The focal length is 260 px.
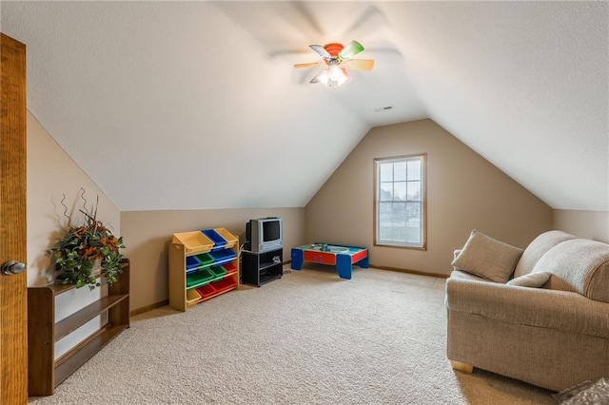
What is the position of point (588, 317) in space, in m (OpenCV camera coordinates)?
(1.63, 0.66, 1.51)

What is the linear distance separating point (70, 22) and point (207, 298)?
2938 millimetres

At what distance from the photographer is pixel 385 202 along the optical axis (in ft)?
16.0

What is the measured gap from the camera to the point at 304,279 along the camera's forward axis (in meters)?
4.26

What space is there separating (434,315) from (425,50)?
8.61ft

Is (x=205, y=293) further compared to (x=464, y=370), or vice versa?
(x=205, y=293)

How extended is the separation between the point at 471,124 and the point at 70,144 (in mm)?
3956

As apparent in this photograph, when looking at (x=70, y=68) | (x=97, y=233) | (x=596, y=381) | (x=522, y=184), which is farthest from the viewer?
(x=522, y=184)

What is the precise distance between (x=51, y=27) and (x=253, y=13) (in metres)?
1.25

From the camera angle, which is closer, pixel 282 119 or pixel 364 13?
pixel 364 13

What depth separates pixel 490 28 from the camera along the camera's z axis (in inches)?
53.1

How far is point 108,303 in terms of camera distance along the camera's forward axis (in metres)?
2.33

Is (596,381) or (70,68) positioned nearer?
(596,381)

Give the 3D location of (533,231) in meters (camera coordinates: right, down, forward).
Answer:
(3.30, 0.42, 3.78)

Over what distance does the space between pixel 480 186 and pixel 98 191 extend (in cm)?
498

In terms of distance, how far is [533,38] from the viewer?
1.24 m

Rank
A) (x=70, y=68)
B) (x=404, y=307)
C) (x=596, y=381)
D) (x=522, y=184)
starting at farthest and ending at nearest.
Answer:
(x=522, y=184), (x=404, y=307), (x=70, y=68), (x=596, y=381)

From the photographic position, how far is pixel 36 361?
1718 millimetres

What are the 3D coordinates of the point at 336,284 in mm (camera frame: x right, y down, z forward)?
(485, 1252, 3984)

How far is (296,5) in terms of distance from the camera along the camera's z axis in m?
1.89

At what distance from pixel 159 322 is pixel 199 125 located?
2078mm

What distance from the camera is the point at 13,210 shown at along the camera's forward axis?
132cm

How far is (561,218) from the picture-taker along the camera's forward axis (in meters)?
3.41
